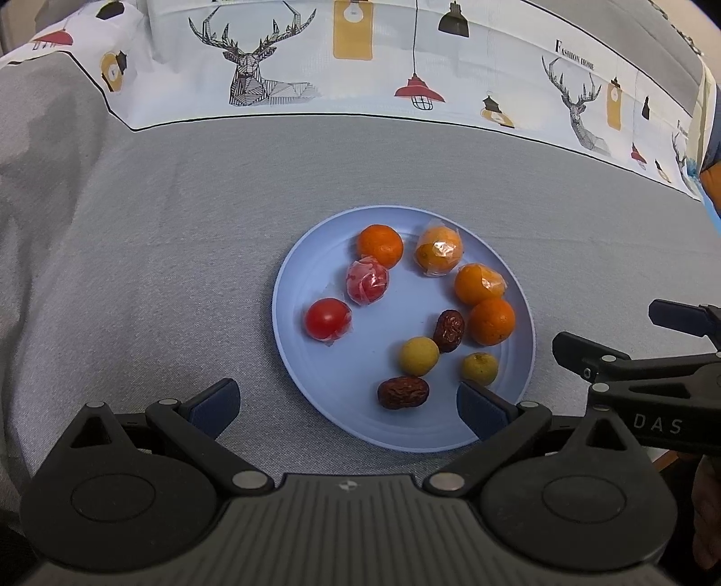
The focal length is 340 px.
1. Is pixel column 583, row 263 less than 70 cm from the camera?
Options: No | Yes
Yes
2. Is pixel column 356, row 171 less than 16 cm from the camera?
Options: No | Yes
No
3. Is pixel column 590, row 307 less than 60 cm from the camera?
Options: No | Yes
Yes
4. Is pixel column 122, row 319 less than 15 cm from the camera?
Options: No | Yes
No
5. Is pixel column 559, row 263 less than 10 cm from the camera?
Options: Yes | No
No
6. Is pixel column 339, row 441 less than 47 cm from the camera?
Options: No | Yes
Yes
